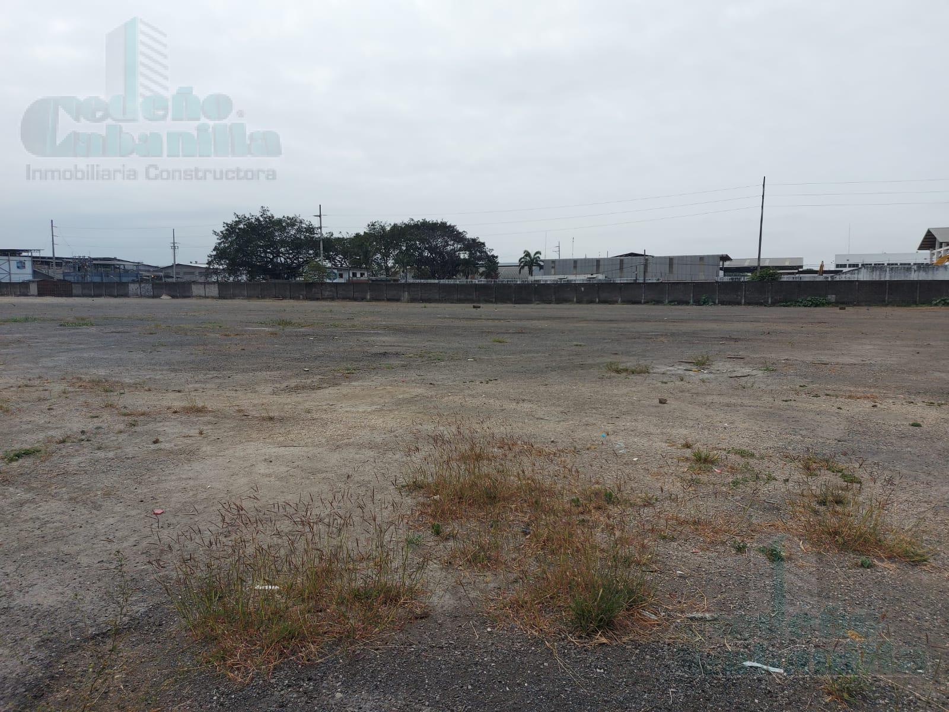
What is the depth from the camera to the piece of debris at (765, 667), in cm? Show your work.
Edge pixels: (742, 663), (784, 672)
True size parallel to the image plane ≈ 19.0 cm
Size in the image = sqrt((784 - 742)^2 + (672 - 663)^2) = 43 px
Focal length ≈ 570 px
Depth = focal length * true size / size in the image = 570 * 19.0 / 43 = 251.9 cm
